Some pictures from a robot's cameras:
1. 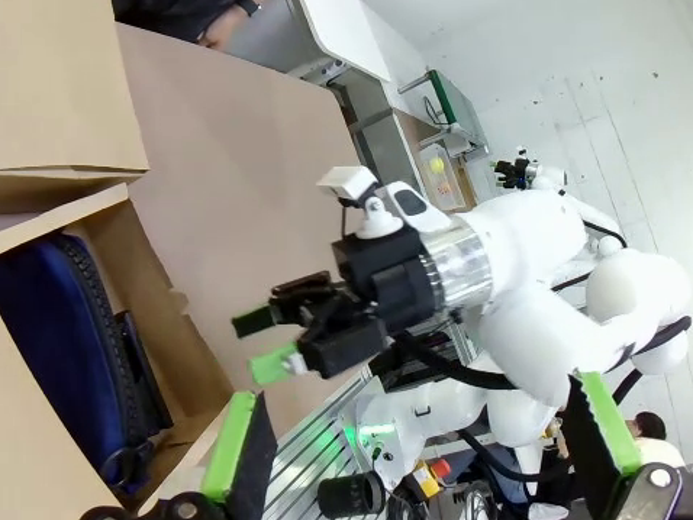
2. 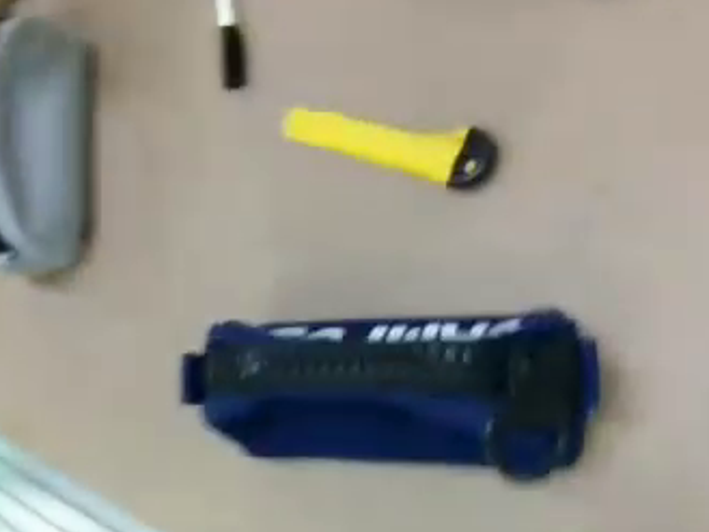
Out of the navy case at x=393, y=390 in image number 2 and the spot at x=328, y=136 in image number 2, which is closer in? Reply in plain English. The navy case at x=393, y=390 in image number 2 is in front.
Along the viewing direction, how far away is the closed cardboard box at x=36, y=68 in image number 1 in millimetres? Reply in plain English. Depth: 378 millimetres.
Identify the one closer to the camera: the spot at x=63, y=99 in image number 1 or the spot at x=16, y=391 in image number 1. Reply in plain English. That's the spot at x=16, y=391 in image number 1.
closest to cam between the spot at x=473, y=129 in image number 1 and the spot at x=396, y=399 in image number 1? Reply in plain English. I'd say the spot at x=396, y=399 in image number 1.
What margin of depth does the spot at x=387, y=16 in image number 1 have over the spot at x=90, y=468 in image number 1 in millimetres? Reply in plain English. That's about 2562 millimetres.
